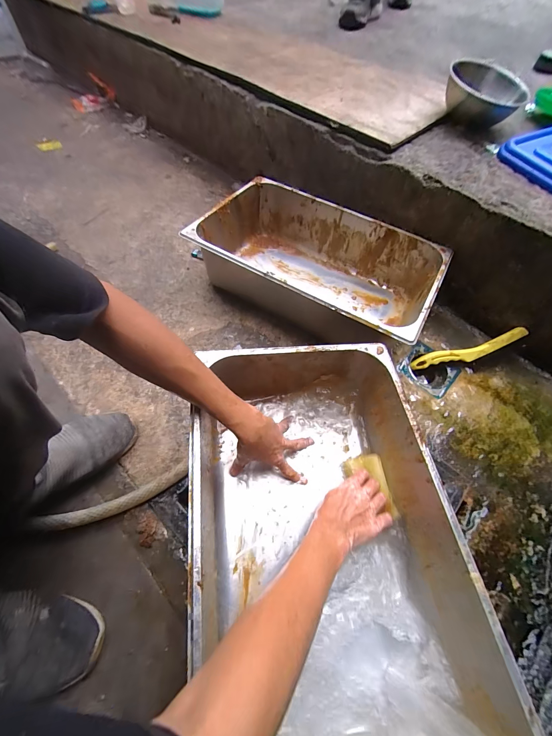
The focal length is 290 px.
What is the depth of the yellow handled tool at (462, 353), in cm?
63.3
